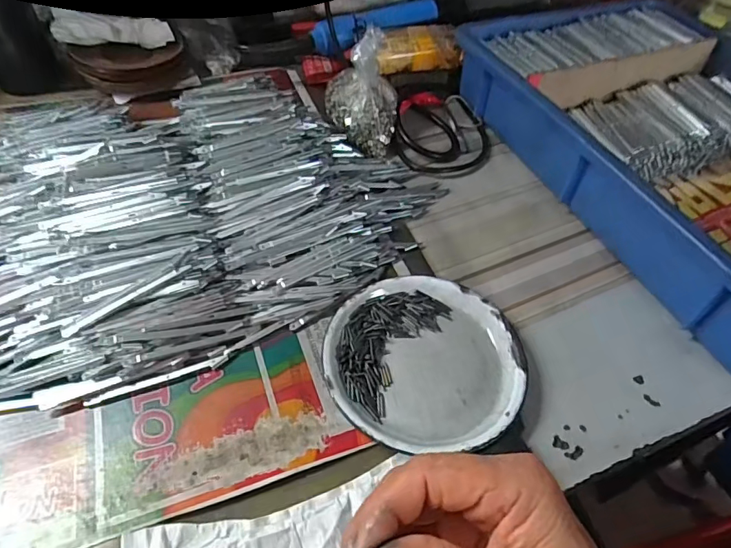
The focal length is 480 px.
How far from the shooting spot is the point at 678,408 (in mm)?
329

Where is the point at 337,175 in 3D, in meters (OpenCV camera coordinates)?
(-0.025, -0.086, 0.422)

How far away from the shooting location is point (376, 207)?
0.417 meters

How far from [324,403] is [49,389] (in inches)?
6.92

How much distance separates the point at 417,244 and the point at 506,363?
0.130 m

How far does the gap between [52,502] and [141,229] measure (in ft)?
0.599

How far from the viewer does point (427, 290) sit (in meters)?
0.374

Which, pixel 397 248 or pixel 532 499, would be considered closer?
pixel 532 499

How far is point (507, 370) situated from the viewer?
1.091ft

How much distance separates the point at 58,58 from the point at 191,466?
1.602ft

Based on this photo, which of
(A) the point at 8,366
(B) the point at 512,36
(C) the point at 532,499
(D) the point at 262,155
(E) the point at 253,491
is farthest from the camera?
(B) the point at 512,36

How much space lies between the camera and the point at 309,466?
0.290 meters

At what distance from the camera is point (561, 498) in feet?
0.615

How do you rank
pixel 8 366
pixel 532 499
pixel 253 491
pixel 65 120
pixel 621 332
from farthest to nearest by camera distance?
1. pixel 65 120
2. pixel 621 332
3. pixel 8 366
4. pixel 253 491
5. pixel 532 499

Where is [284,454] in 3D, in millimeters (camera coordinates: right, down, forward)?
(-49, 110, 293)

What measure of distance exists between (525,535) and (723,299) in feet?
0.803

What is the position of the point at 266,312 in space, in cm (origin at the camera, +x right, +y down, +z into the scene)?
(-7.2, 2.8, 35.4)

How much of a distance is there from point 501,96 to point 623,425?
32.1 centimetres

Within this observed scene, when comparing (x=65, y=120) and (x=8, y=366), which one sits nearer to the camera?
(x=8, y=366)

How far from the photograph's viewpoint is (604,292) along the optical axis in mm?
384

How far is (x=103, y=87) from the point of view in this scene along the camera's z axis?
515 millimetres

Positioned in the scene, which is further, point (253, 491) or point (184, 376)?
point (184, 376)

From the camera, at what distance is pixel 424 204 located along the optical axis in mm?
448
